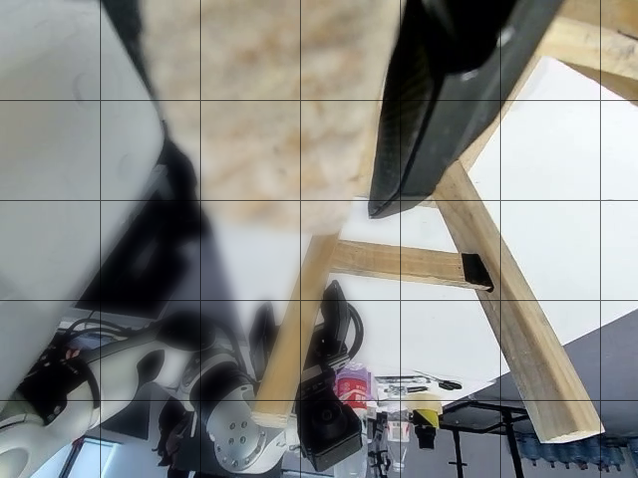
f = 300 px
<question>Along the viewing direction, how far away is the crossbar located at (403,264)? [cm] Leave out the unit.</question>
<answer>20.1</answer>
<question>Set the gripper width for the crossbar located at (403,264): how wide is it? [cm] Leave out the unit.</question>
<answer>2.3</answer>
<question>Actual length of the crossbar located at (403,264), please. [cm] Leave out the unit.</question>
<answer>10.3</answer>
